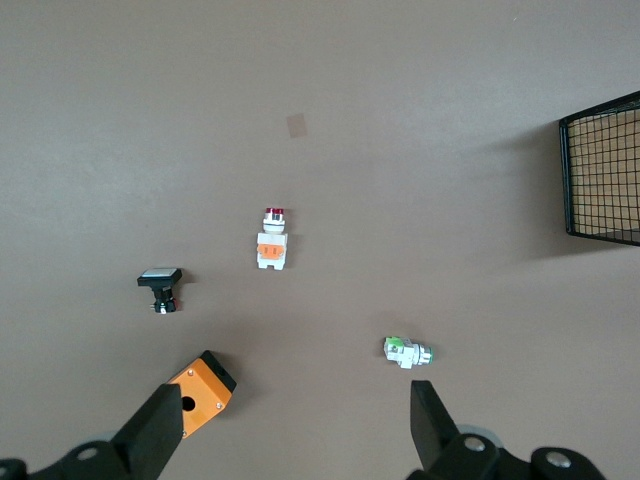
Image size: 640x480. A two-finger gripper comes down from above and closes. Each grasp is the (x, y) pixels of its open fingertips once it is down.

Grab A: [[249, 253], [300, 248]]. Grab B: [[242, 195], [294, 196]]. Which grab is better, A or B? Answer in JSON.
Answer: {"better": "A", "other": "misses"}

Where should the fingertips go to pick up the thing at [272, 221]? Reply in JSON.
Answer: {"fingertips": [[253, 237], [295, 238]]}

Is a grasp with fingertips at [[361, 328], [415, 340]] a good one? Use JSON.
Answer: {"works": false, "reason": "finger_hits_object"}

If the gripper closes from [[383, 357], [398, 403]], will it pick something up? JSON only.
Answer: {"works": false, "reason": "finger_hits_object"}

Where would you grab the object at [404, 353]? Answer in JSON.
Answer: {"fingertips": [[399, 324], [413, 371]]}

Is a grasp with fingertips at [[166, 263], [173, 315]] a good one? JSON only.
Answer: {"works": true}

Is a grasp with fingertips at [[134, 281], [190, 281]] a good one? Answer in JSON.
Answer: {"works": true}

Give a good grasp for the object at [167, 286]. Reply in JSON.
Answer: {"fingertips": [[147, 263], [180, 315]]}

